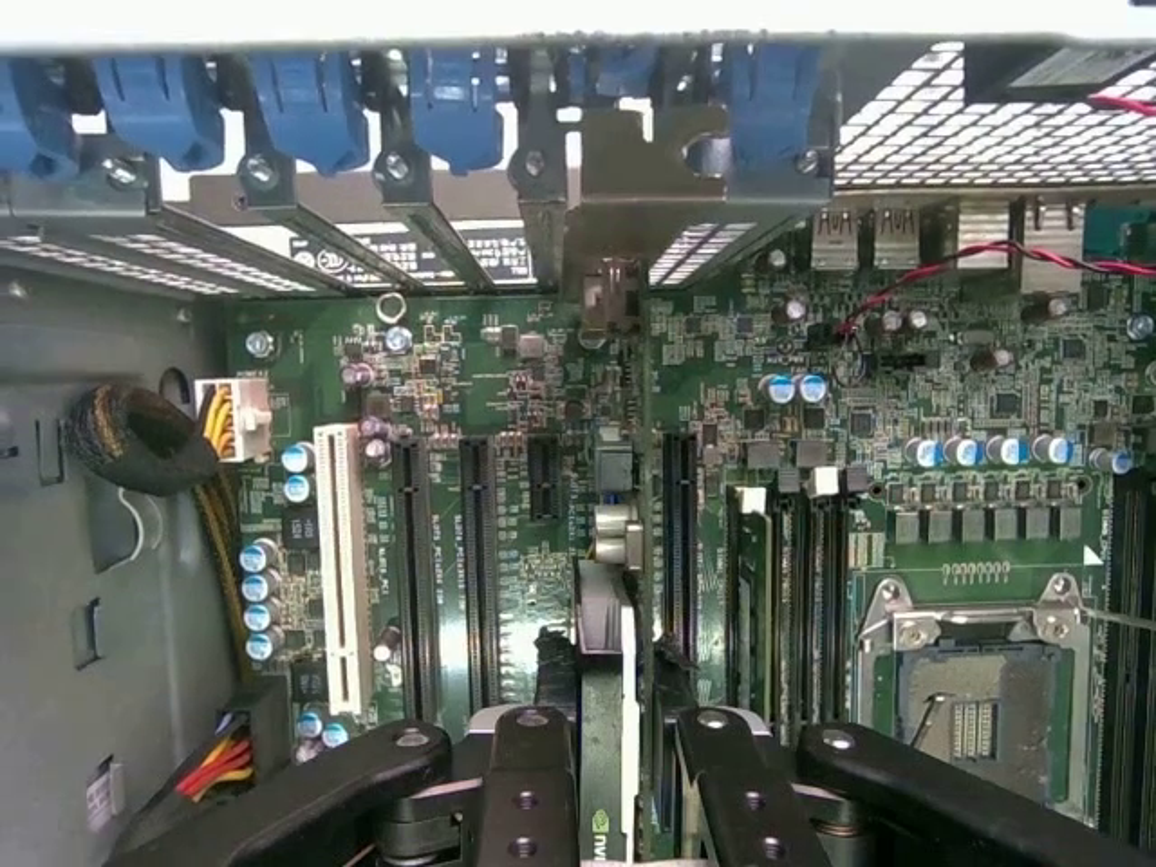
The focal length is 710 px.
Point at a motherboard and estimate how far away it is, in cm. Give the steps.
Location: (860, 528)
Edges: (240, 504), (1116, 550)
Span in the image = √((1116 − 240)² + (550 − 504)²) = 877 px
True span ≈ 27.7 cm
Distance = focal length × true span ÷ span in the image = 710 × 27.7 ÷ 877 = 22.4 cm
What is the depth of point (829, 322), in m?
0.216
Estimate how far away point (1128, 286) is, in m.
0.218
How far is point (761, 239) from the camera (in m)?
0.135
